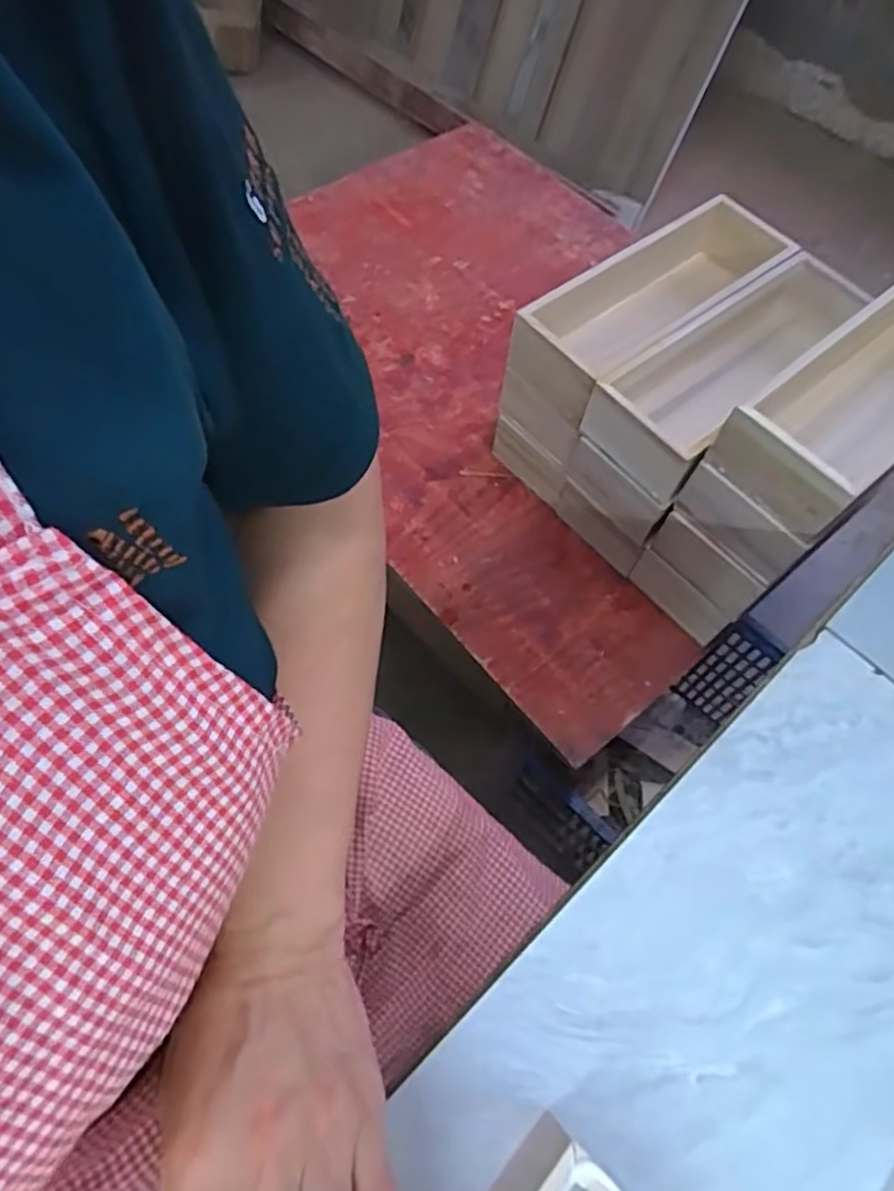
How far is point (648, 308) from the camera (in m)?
0.621
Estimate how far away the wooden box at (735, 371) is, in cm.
62.5
